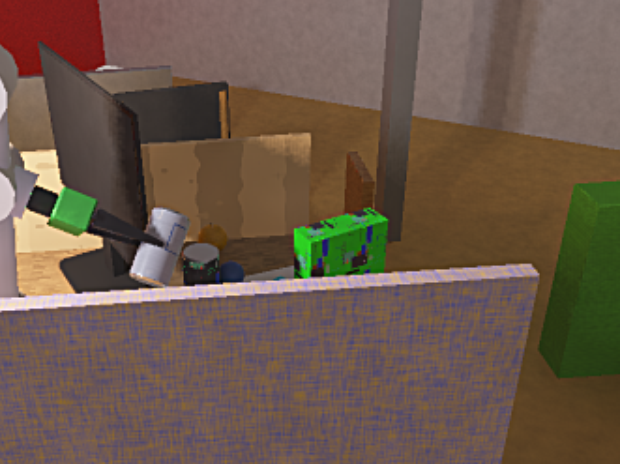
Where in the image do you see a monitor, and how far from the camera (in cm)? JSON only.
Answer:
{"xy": [96, 169], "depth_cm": 139.2}

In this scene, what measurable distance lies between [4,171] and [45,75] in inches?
22.85

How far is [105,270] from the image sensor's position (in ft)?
5.106

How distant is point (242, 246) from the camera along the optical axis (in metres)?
1.680

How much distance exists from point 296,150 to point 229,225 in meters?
0.271

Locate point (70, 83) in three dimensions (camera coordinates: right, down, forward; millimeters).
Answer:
(-471, -294, 1388)

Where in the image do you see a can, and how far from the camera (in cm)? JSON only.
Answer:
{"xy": [201, 264], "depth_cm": 141.2}

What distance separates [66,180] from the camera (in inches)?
64.35

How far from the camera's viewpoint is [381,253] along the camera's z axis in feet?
4.585

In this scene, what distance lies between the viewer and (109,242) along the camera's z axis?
1.491 meters

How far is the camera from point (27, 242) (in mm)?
1871

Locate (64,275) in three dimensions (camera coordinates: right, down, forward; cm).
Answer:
(-53.6, 9.6, 154.2)

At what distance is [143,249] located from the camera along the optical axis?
1148 mm

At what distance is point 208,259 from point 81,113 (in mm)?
378

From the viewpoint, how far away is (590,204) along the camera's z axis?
91.10 inches
